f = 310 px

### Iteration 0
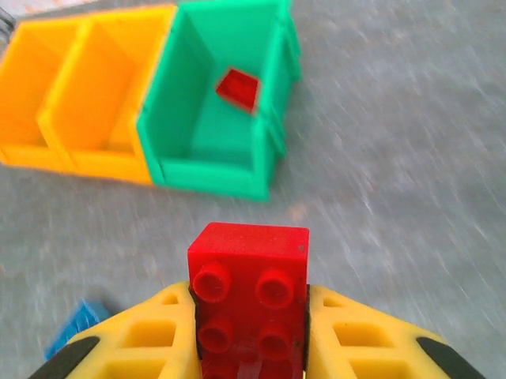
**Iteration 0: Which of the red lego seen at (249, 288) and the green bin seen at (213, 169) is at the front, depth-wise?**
the red lego

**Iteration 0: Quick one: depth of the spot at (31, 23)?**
15.2 inches


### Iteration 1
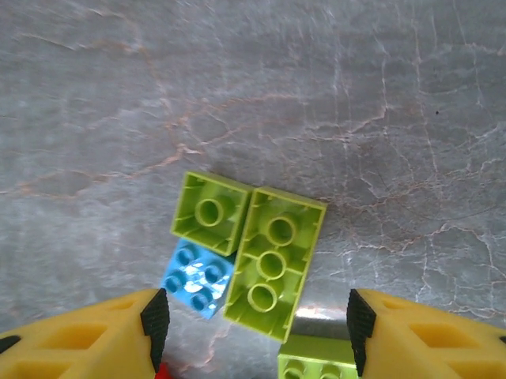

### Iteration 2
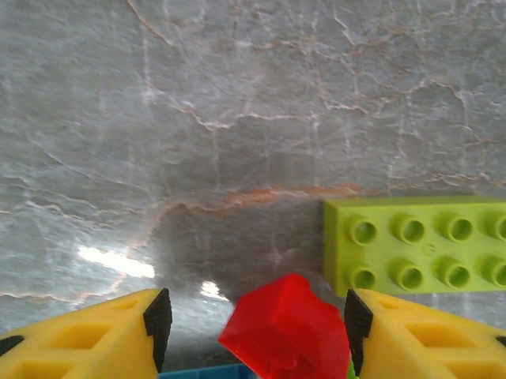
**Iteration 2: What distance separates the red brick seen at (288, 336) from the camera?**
3.7 inches


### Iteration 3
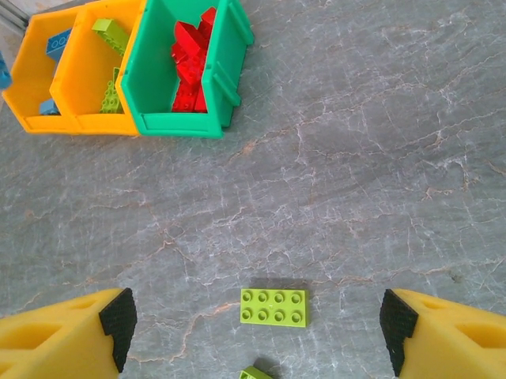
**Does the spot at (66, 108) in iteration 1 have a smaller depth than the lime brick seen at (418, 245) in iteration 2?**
no

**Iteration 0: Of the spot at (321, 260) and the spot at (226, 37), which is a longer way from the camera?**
the spot at (226, 37)

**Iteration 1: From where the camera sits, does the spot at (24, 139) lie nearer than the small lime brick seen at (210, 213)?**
no

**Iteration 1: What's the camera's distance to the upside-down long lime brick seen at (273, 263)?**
5.6 inches

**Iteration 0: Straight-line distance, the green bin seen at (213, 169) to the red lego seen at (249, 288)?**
7.8 inches

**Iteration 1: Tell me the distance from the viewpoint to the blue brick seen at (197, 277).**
6.0 inches

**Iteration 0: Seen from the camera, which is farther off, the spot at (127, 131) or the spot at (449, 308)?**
the spot at (127, 131)

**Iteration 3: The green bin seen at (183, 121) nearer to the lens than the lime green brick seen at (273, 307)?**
no

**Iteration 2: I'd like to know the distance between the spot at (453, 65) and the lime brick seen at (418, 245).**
2.8 inches

